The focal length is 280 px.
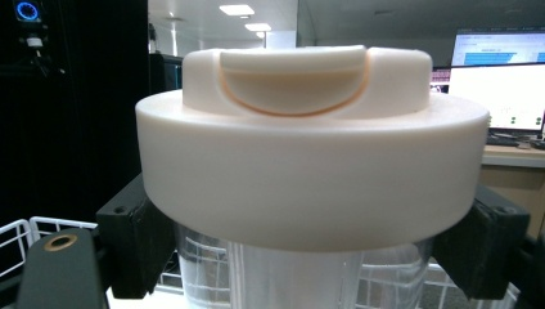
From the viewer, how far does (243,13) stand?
137.56 inches

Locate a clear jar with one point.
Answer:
(289, 276)

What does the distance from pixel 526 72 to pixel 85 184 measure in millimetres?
2341

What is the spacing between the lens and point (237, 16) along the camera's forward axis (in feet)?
11.602

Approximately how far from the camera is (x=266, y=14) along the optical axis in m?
3.431

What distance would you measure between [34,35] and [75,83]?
203 mm

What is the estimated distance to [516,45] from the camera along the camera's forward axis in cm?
265.7

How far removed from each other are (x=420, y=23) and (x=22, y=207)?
3677mm

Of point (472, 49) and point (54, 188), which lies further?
point (472, 49)

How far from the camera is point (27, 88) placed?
1089 mm

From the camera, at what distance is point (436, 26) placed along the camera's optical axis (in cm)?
302.5

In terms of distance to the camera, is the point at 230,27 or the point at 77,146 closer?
the point at 77,146

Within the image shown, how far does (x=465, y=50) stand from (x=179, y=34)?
11.090 ft

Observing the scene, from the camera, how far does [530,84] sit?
5.157ft

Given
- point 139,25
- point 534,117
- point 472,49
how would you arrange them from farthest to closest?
point 472,49 > point 534,117 > point 139,25

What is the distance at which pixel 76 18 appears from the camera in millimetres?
1127

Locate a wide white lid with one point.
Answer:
(309, 168)

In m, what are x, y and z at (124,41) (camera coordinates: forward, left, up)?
(1.106, 0.589, 0.447)

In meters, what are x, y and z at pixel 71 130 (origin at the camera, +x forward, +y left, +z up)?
(1.133, 0.819, 0.096)
